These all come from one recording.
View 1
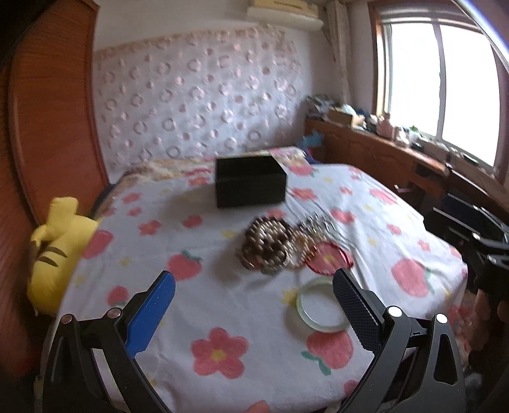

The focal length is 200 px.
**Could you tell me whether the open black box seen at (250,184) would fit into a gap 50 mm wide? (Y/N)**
N

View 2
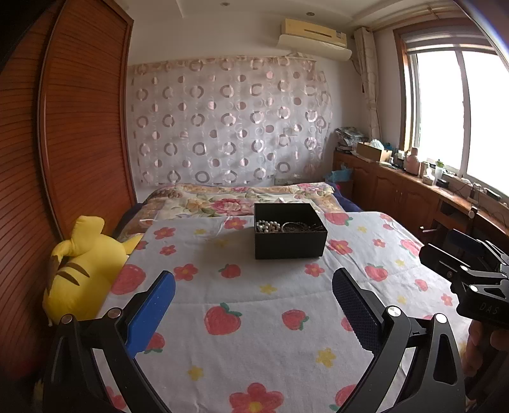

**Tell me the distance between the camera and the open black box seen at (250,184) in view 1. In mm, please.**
~327 mm

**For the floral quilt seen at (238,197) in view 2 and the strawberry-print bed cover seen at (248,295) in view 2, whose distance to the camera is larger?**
the floral quilt

